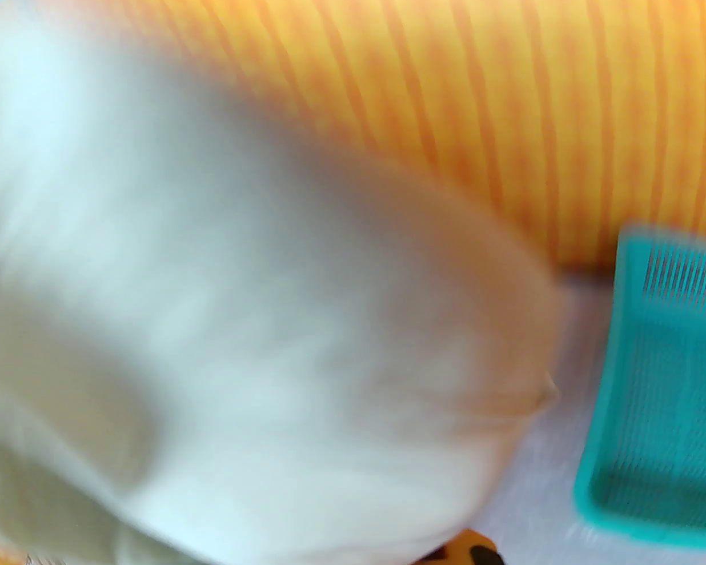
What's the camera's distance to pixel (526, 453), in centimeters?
34.1 centimeters
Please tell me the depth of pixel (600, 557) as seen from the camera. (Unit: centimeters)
22.3 centimeters
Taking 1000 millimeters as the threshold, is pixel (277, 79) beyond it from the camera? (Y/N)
N
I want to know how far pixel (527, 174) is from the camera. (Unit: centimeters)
41.9 centimeters
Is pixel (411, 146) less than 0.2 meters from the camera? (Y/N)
N
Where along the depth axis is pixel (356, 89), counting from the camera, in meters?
0.416 meters
